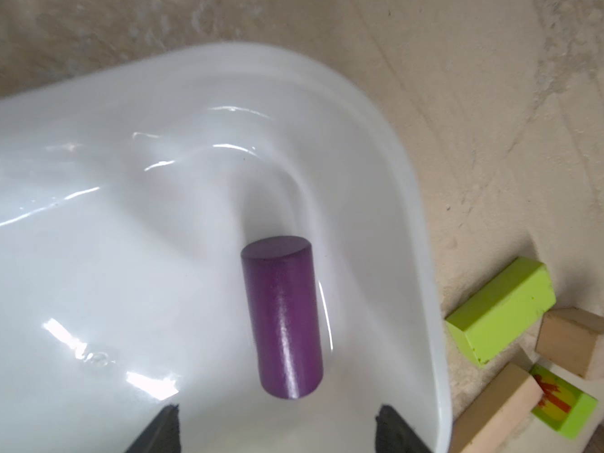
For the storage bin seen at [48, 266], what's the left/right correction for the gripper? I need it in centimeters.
Something like 9.1 centimeters left.
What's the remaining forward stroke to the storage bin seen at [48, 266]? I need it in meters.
Around 0.041 meters to go.
